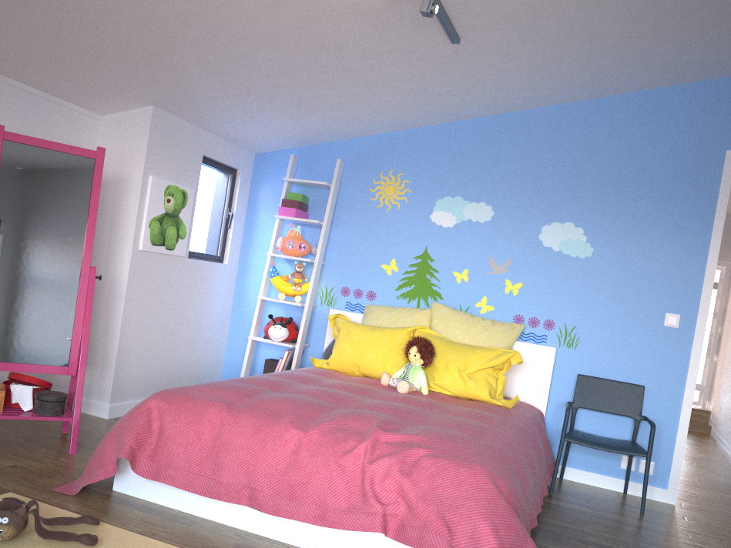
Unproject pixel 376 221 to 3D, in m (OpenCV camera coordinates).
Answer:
(0.07, -0.37, 4.77)

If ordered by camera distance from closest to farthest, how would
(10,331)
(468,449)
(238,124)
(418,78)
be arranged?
(468,449), (10,331), (418,78), (238,124)

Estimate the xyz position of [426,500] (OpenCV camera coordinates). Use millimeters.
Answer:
(206, 769, 2279)

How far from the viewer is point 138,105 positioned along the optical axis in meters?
3.98

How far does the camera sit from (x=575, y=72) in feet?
12.7

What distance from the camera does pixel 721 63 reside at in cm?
388

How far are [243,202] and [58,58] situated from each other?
6.31 feet

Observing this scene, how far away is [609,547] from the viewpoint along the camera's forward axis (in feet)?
10.0

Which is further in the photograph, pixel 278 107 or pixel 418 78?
pixel 278 107

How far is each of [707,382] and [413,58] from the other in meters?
8.29

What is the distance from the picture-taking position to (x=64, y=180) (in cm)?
335

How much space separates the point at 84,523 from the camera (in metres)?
2.34

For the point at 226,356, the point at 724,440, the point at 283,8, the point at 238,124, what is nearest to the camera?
the point at 283,8

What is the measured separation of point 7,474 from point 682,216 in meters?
3.83

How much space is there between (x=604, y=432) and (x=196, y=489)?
8.72 feet

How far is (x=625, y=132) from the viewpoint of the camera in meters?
4.27

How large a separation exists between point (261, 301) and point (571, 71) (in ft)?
8.08

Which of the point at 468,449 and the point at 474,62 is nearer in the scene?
the point at 468,449

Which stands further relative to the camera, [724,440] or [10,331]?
[724,440]

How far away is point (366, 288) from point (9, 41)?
2.57 metres

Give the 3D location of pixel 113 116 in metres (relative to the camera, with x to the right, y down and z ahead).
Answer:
(-1.49, -0.93, 4.08)

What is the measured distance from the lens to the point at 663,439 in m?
4.06

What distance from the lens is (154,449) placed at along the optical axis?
269 cm
